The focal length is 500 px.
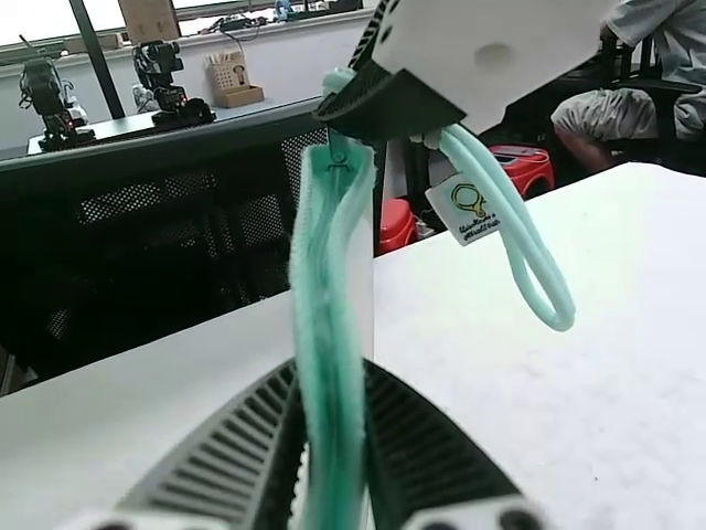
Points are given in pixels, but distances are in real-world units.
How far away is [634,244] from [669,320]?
0.426 ft

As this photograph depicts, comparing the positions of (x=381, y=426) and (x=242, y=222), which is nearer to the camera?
(x=381, y=426)

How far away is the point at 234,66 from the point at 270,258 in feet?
4.886

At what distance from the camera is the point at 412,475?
0.088 meters

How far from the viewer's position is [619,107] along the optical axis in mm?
1526

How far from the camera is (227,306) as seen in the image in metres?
0.595

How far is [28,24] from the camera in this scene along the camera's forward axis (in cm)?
176.5

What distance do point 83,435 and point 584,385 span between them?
0.363 m

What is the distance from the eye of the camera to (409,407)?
0.107 meters

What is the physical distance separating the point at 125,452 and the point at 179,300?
25.0cm

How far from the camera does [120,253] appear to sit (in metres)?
0.530

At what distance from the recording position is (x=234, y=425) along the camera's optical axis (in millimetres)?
99

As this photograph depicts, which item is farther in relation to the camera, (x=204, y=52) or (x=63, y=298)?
(x=204, y=52)

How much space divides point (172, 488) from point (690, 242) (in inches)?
21.30

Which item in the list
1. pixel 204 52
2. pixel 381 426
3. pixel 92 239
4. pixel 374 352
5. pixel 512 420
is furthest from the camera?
pixel 204 52

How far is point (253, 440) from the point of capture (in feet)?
0.317

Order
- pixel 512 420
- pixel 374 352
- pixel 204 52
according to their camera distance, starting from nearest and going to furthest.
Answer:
1. pixel 512 420
2. pixel 374 352
3. pixel 204 52

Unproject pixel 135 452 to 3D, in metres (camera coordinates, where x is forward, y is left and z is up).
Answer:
(0.351, 0.153, -0.130)

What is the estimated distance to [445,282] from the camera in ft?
1.586

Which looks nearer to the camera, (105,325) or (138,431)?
(138,431)

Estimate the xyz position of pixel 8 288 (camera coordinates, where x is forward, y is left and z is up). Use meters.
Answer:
(0.526, 0.364, -0.023)

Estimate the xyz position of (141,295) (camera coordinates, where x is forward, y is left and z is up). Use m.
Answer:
(0.568, 0.241, -0.032)

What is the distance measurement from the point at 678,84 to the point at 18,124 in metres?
2.123
